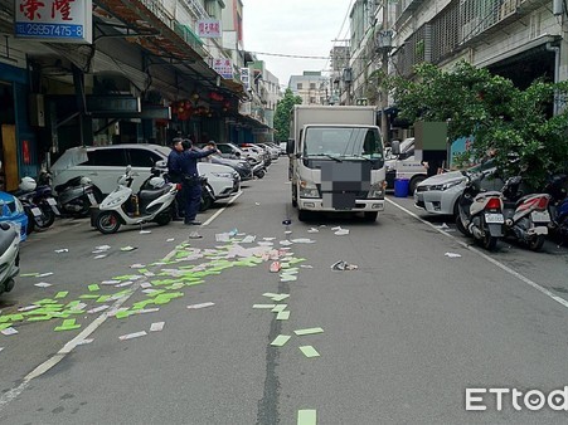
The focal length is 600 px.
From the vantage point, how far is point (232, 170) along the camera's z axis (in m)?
17.2

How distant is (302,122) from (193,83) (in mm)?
18618

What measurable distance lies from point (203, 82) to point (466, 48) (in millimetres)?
15521

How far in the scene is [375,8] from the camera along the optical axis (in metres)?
45.6

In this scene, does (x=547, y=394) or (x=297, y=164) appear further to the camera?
(x=297, y=164)

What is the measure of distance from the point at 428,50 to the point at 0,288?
24548 millimetres

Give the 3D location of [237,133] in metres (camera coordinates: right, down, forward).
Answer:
(-5.47, -9.29, 71.23)

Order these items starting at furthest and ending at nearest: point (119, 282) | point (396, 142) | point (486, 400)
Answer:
1. point (396, 142)
2. point (119, 282)
3. point (486, 400)

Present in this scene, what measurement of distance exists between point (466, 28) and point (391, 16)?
19.1 meters

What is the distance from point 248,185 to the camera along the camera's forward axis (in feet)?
83.0

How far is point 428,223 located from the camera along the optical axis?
44.2 feet

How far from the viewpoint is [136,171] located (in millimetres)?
15475

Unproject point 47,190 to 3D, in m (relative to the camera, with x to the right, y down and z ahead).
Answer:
(-5.19, -0.48, 13.51)

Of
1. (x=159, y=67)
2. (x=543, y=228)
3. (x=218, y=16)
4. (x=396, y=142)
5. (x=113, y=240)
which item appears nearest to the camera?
(x=543, y=228)

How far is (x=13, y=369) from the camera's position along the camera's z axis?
504 centimetres

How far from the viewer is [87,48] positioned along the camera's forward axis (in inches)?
697

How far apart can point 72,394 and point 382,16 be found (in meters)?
41.1

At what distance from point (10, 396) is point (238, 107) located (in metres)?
43.4

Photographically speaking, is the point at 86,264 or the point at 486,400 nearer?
the point at 486,400

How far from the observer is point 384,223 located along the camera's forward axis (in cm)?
1338

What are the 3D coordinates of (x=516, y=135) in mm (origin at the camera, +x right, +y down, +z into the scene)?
(4187, -1393, 10580)

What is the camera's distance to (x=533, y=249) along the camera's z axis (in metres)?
9.97

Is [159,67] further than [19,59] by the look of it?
Yes
